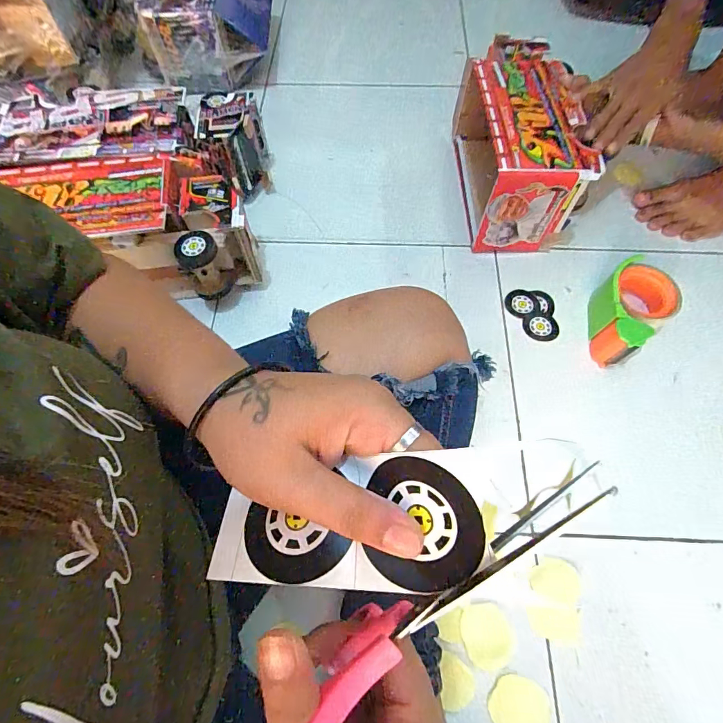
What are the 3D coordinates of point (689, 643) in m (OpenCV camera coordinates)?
(0.321, 0.276, 0.399)

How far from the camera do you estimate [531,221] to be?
0.562m

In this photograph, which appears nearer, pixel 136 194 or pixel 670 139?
pixel 136 194

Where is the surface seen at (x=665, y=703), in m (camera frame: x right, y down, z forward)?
(0.281, 0.317, 0.378)

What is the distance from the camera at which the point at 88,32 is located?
66.9 cm

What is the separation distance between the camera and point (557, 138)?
0.528m

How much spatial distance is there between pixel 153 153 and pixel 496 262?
1.627 ft

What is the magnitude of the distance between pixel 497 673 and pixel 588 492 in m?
0.211

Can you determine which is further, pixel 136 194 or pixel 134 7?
pixel 134 7

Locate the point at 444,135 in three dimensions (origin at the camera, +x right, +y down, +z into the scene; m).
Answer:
(0.153, -0.414, 0.748)

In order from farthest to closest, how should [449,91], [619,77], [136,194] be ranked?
[449,91] → [619,77] → [136,194]

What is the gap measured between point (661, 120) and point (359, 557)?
713 mm

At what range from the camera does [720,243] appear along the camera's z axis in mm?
611

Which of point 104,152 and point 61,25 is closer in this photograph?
point 104,152

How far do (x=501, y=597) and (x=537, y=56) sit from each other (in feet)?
2.500

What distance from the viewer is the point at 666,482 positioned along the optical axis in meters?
0.469

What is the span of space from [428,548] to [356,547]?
2.7cm

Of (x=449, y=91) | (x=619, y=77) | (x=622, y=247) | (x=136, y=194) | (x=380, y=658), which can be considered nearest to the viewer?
(x=380, y=658)

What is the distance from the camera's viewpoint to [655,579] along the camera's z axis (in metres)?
0.425

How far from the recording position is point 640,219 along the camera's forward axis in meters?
0.642

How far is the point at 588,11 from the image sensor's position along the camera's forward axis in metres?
0.928

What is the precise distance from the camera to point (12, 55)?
2.004ft

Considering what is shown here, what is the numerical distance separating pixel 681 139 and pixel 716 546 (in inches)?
21.28
